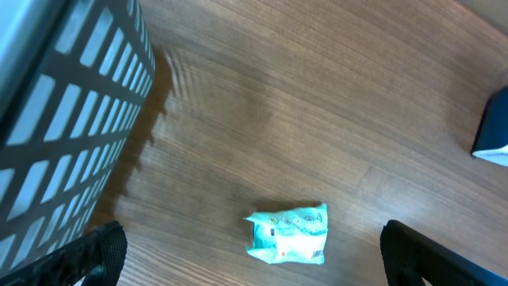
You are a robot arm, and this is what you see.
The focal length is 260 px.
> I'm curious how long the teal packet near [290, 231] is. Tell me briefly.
About 9.8 cm, I think.
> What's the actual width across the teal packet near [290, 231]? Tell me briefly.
roughly 6.2 cm
